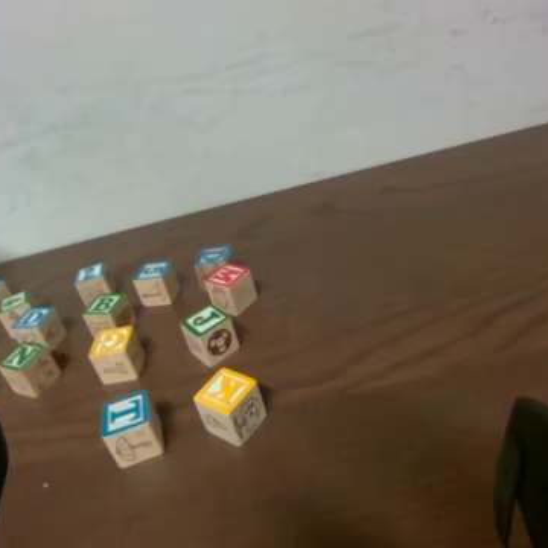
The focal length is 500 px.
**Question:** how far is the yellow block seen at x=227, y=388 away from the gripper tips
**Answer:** 21.0 cm.

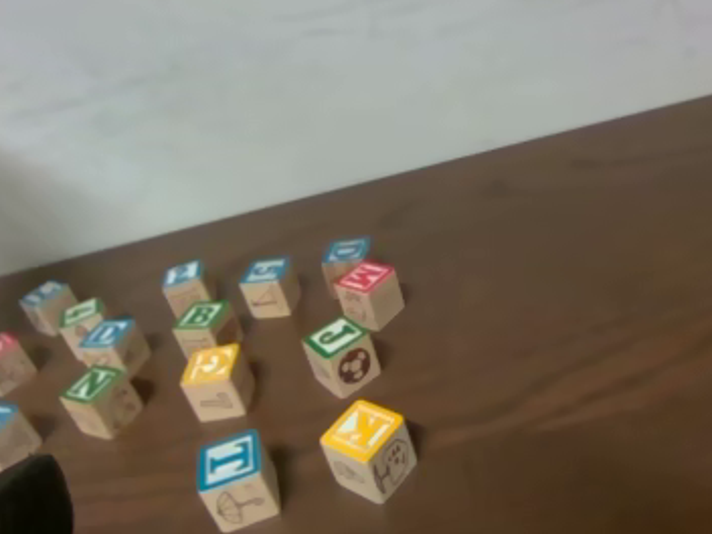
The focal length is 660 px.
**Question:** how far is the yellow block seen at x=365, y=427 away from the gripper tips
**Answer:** 21.0 cm.

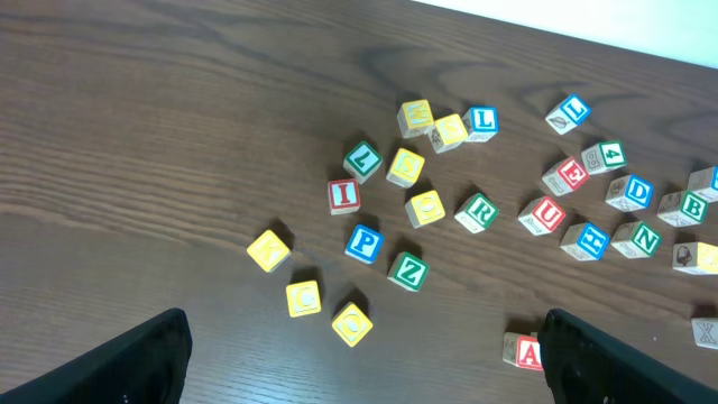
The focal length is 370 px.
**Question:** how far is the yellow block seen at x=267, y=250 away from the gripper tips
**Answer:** 27.3 cm.

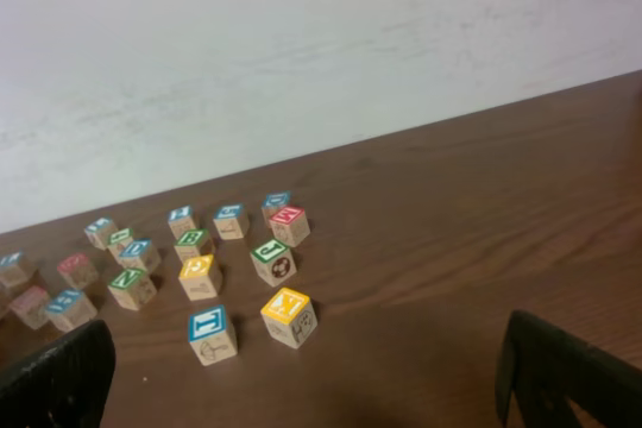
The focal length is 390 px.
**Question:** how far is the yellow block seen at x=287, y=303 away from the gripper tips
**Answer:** 21.0 cm.

